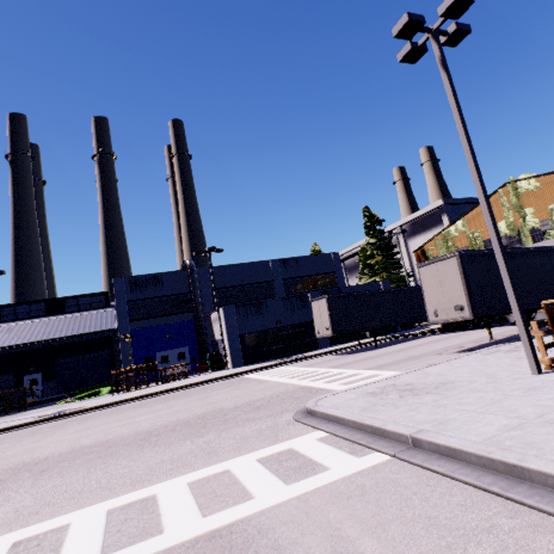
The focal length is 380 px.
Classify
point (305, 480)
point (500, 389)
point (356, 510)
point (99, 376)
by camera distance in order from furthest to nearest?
point (99, 376)
point (500, 389)
point (305, 480)
point (356, 510)

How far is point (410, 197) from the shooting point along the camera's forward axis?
69.8m

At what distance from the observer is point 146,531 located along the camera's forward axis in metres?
6.00

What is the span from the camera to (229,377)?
85.8 feet

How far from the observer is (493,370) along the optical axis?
10636 millimetres

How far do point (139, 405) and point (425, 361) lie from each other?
1540 centimetres

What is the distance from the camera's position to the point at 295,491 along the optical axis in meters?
6.27

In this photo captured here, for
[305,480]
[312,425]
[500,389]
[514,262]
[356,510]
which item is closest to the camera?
[356,510]

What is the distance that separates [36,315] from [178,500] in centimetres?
4407

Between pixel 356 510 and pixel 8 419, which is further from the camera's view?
pixel 8 419

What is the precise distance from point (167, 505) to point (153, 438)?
6043 mm

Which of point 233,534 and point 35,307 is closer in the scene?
point 233,534

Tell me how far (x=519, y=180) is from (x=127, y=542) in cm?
3203

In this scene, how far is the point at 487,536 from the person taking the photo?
411 cm

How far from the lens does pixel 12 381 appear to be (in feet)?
128

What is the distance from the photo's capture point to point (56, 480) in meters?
9.93

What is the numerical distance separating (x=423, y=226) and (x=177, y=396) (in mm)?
48525

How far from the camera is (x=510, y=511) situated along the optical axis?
445 centimetres

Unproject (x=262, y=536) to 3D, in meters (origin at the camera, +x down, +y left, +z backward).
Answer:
(3.32, 0.18, -5.13)

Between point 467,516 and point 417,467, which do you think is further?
point 417,467

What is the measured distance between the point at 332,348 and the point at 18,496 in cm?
2456

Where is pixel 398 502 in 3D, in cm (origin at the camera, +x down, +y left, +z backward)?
(298, -163, -523)

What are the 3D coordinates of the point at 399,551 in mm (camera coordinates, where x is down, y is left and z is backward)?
(2904, -1314, -4207)
